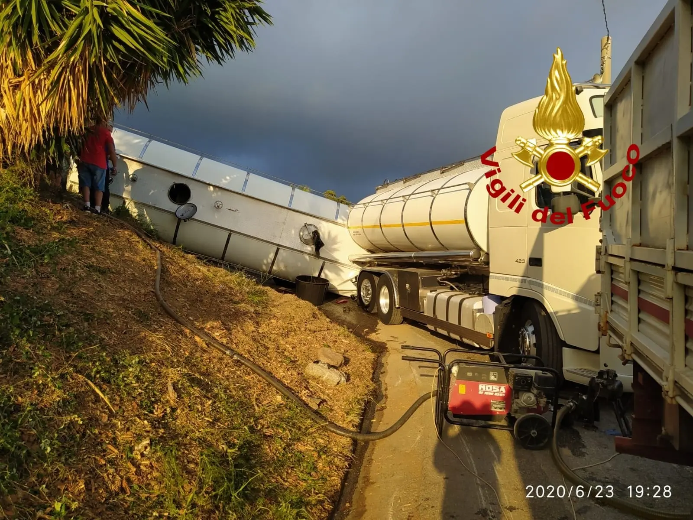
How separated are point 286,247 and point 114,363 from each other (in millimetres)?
7906

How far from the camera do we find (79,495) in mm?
2436

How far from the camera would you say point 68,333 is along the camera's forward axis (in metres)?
3.58

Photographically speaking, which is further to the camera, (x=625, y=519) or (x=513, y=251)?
(x=513, y=251)

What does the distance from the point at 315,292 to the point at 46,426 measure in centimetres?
826

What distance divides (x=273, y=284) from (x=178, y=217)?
3082 mm

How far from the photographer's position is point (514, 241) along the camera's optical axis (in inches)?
240

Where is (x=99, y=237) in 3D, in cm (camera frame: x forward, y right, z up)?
(625, -342, 31)

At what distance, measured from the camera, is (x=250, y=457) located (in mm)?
3383

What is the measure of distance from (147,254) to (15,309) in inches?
134

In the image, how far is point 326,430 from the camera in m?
4.21

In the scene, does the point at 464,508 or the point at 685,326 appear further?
the point at 464,508

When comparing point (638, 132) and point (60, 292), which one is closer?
point (638, 132)

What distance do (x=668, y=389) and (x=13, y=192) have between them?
6.88 meters

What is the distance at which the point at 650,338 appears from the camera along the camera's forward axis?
102 inches

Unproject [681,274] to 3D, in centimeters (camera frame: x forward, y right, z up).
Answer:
(201, 149, -6)

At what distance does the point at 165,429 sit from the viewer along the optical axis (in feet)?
10.5

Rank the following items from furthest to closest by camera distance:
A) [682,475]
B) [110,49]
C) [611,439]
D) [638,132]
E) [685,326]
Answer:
[110,49] → [611,439] → [682,475] → [638,132] → [685,326]

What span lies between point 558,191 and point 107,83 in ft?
18.9

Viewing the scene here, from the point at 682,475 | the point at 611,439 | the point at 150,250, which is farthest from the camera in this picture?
the point at 150,250

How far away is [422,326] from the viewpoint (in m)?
9.95

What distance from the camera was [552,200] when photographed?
539 centimetres

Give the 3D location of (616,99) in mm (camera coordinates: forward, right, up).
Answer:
(3555, 2132, 1265)
